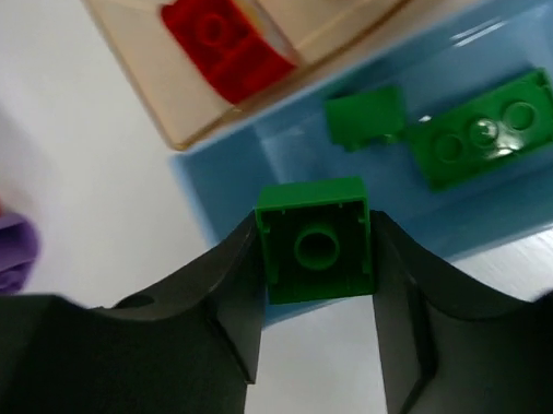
From the camera's view, if the gripper moved a little leftward, would the space between it and the purple rectangular plastic brick near column 8, row 236 get smaller or larger?
Answer: smaller
Assuming grippers parked at each side edge of the image and the closer one picks things up, will the left gripper pick up the purple rectangular plastic brick near column 8, row 236?
Answer: yes
